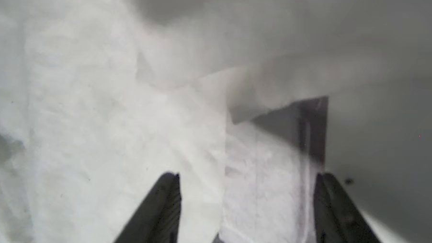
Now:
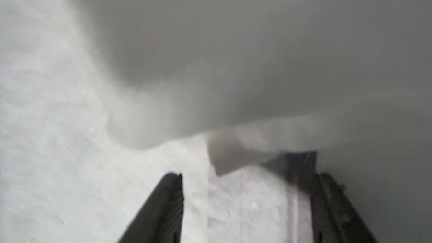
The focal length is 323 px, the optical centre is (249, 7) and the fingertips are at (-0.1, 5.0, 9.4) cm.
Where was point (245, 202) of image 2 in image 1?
[260, 152]
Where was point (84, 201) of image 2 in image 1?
[109, 158]
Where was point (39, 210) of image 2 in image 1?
[67, 168]
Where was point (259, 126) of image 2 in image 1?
[274, 69]
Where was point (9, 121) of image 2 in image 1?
[41, 83]
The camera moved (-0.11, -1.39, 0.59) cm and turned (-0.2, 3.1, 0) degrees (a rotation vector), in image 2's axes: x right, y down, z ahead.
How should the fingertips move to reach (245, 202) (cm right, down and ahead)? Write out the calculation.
In image 1: (260, 152)
Lens distortion: small
Corrected for the turn = (260, 152) rotated by (0.2, -3.1, 0) degrees = (243, 151)
Shift in y = 151 − 202 = -51 px
Pixels from centre = 151 − 7 = 144 px
Depth = (focal length × move down − pixels from centre × move ahead) ÷ shift = (323 × (-1.39) − 144 × 0.59) ÷ (-51) = (-448.97 − 84.96) ÷ (-51) = -533.93 ÷ (-51) = 10.5 cm
Right of the camera ≈ -0.1 cm
Down from the camera ≈ 6.0 cm
Offset = (right, down, depth) − fingertips = (-0.1, 6.0, 10.5) − (-0.1, 5.0, 9.4) = (0.0, 1.0, 1.1) cm
Between the fingers? maybe
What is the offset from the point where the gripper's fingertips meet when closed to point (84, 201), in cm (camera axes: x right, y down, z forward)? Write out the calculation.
In image 1: (109, 158)
Lens distortion: small
Corrected for the turn = (109, 158) rotated by (0.2, -3.1, 0) degrees = (88, 160)
Shift in y = 160 − 201 = -41 px
Pixels from centre = 160 − 7 = 153 px
Depth = (focal length × move down − pixels from centre × move ahead) ÷ shift = (323 × (-1.39) − 153 × 0.59) ÷ (-41) = (-448.97 − 90.27) ÷ (-41) = -539.24 ÷ (-41) = 13.2 cm
Right of the camera ≈ -6.8 cm
Down from the camera ≈ 7.5 cm
Offset = (right, down, depth) − fingertips = (-6.8, 7.5, 13.2) − (-0.1, 5.0, 9.4) = (-6.7, 2.5, 3.8) cm
Between the fingers? no
